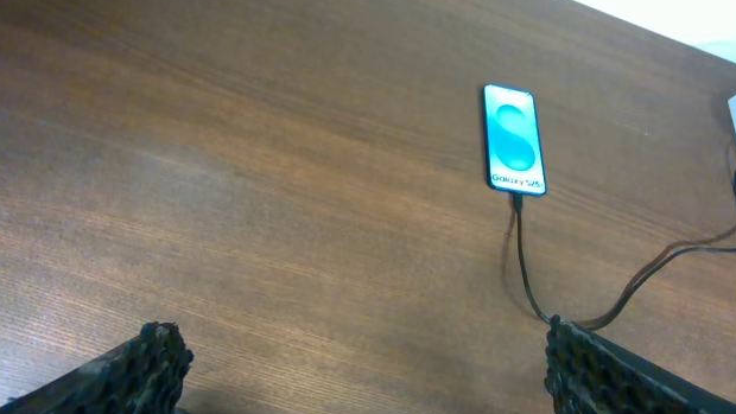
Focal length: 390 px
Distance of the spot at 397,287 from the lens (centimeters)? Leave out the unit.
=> 38.7
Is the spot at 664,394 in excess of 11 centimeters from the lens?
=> no
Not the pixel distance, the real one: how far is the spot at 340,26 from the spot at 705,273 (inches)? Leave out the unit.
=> 22.5
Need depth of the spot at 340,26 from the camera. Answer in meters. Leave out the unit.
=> 0.507
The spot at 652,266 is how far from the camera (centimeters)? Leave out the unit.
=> 47.2
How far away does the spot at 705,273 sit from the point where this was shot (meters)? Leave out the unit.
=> 0.486
